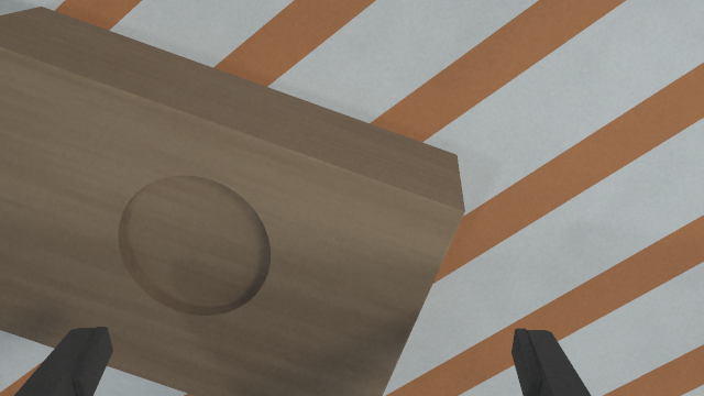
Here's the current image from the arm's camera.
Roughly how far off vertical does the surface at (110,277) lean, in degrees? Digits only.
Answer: 90
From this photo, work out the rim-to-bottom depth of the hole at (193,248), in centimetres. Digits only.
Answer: 0.5
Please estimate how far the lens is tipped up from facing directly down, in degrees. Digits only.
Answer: 23
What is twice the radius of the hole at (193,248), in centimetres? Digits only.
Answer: 3.9
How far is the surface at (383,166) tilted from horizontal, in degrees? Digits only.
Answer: 90
